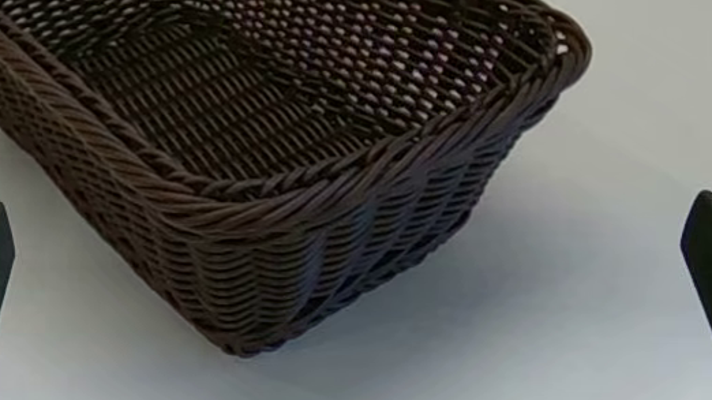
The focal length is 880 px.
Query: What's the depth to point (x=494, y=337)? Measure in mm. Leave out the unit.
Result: 336
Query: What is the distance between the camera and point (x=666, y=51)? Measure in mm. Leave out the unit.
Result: 512
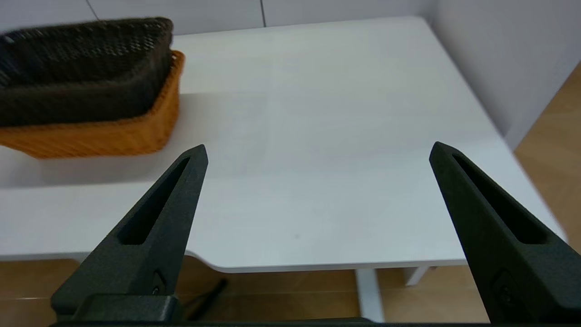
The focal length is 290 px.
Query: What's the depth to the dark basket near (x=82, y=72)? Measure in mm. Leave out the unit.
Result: 532
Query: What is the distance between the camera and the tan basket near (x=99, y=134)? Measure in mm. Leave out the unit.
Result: 402
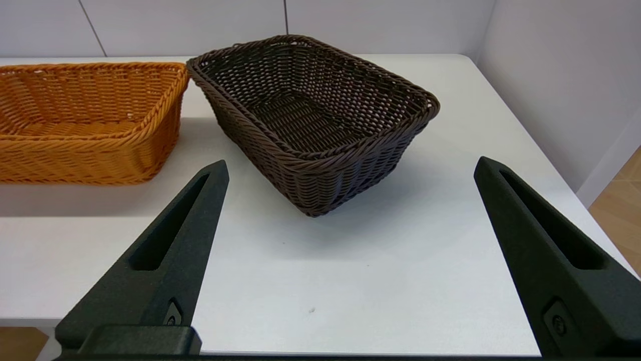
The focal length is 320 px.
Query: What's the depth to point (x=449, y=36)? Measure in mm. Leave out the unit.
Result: 630
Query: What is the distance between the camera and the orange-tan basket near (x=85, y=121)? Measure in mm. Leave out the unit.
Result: 483
